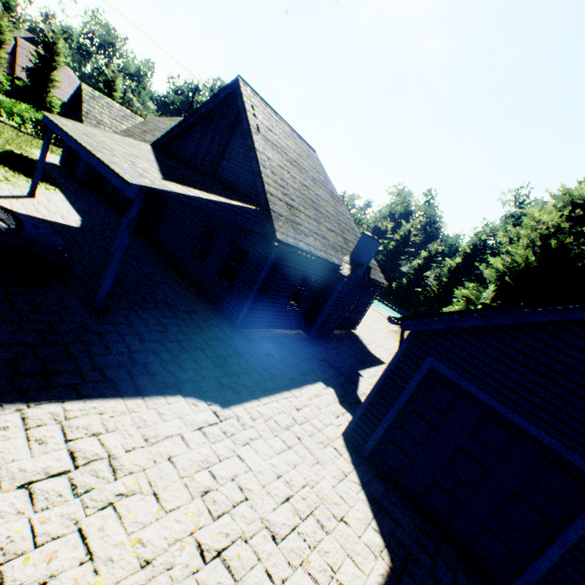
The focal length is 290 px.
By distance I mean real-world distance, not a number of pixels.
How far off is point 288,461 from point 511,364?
15.8ft

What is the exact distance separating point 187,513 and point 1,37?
51675 mm

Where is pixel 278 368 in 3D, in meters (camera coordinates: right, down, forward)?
(-0.44, 2.38, 9.12)

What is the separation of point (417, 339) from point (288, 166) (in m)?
8.39

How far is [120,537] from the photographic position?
348 centimetres

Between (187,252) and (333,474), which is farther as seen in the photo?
(187,252)

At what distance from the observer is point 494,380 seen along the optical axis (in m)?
5.89

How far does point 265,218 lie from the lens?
936 centimetres

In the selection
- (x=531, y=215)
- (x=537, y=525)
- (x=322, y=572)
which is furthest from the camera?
(x=531, y=215)

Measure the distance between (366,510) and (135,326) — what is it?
21.8 ft

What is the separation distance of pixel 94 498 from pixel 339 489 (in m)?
4.29

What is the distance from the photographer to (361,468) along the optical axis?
6.79 m

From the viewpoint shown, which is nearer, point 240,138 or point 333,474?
point 333,474

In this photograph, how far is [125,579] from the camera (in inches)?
125

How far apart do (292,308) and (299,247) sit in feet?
10.4

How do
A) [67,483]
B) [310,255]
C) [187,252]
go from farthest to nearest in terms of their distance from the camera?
[187,252] > [310,255] > [67,483]

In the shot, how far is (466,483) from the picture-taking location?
602cm

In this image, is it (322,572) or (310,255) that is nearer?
(322,572)

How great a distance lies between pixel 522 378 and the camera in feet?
18.5

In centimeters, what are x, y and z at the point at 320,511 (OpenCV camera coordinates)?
(49, 388, 518)

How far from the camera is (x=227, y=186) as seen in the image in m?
10.8

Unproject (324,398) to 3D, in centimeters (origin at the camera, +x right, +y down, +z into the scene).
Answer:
(95, 321, 883)

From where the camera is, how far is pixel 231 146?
1143 centimetres
